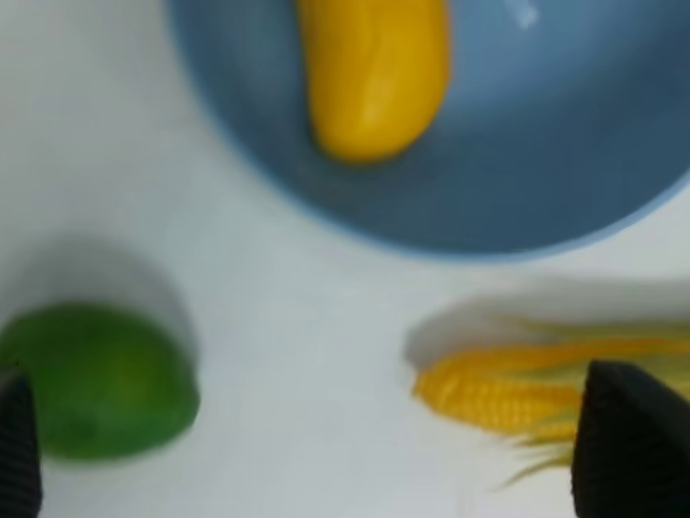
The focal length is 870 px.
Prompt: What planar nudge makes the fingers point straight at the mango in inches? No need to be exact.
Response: 1 to the right, 1 up

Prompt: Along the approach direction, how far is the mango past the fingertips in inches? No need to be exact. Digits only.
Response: 7

